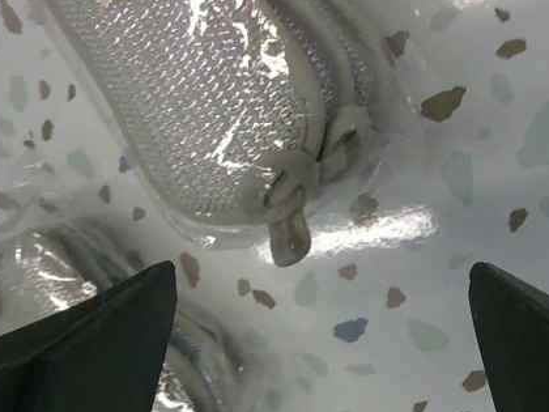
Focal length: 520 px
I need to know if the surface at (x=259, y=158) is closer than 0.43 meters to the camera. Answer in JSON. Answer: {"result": true}
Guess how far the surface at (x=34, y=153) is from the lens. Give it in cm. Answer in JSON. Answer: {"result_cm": 31.7}
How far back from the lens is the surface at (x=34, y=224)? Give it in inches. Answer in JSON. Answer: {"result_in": 13.2}
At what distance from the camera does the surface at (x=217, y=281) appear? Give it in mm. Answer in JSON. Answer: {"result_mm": 276}
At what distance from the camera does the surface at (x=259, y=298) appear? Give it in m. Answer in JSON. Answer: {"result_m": 0.265}
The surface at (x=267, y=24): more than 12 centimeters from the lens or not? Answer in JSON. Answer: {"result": true}
